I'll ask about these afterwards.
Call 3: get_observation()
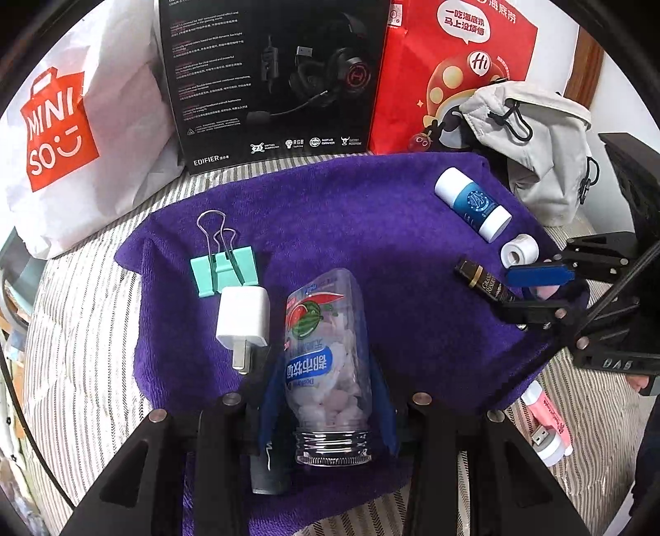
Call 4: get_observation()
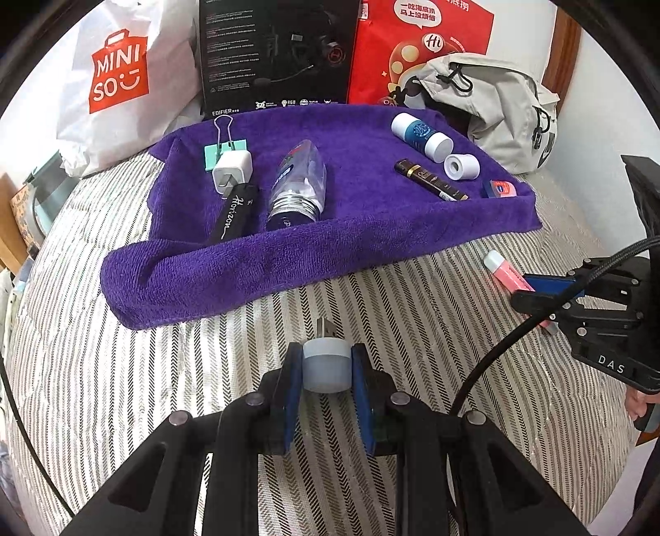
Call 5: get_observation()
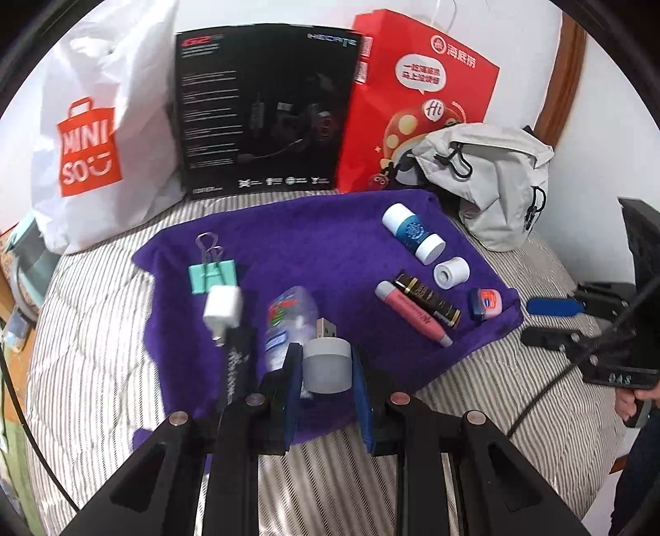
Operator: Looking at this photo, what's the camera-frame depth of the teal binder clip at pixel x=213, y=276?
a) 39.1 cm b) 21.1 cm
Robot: b
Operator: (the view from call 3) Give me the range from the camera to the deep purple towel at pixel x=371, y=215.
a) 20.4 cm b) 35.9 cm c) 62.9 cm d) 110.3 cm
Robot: a
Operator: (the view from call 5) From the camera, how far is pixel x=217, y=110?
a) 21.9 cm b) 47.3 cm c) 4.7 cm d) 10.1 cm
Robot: a
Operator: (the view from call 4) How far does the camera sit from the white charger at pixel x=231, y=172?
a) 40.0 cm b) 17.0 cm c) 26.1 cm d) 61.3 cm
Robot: b
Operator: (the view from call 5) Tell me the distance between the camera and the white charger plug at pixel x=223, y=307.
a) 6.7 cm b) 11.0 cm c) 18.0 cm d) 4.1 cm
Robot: c
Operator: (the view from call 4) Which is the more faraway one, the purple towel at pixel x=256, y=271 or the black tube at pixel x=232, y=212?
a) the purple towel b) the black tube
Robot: b
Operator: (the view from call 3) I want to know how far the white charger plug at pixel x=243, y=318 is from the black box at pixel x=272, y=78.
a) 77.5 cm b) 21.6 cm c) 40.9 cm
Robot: b
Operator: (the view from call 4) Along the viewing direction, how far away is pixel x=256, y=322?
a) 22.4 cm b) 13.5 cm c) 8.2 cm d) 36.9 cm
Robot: b
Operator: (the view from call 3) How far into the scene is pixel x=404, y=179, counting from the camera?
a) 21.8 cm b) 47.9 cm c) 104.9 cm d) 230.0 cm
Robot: a
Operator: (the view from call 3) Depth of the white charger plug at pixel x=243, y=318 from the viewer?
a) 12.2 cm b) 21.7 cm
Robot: a
